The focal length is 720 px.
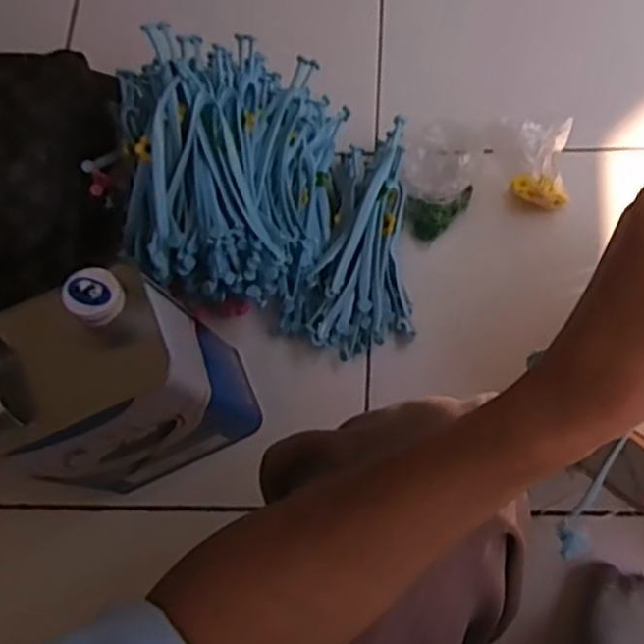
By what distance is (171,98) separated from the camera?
0.66m

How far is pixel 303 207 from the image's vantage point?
0.73 metres

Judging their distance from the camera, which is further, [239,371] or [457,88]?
[457,88]

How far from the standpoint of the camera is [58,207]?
754 millimetres

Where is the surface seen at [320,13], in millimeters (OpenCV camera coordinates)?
(1, -378, 882)

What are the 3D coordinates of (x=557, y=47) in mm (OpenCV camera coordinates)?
(284, -333, 833)

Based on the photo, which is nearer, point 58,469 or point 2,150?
point 58,469

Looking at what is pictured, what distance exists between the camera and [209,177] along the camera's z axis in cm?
66.8

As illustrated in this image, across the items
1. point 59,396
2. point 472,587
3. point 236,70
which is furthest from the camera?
point 236,70

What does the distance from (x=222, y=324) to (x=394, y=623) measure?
1.657 feet

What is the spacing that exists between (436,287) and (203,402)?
29.2cm

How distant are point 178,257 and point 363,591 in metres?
0.46

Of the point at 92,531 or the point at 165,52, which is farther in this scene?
the point at 92,531

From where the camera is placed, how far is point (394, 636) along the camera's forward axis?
31.0 cm

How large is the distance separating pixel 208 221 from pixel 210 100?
111 mm

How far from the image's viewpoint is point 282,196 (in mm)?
721

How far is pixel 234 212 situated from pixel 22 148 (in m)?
0.22

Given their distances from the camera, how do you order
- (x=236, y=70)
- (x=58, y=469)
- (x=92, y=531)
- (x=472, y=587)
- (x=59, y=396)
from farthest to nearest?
(x=92, y=531) → (x=236, y=70) → (x=58, y=469) → (x=59, y=396) → (x=472, y=587)

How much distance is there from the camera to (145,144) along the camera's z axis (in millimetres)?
667

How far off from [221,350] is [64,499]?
0.21 metres

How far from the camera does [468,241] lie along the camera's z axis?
760mm

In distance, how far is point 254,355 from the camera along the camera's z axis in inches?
30.08

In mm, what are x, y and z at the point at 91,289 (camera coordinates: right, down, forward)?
(-157, -23, 526)
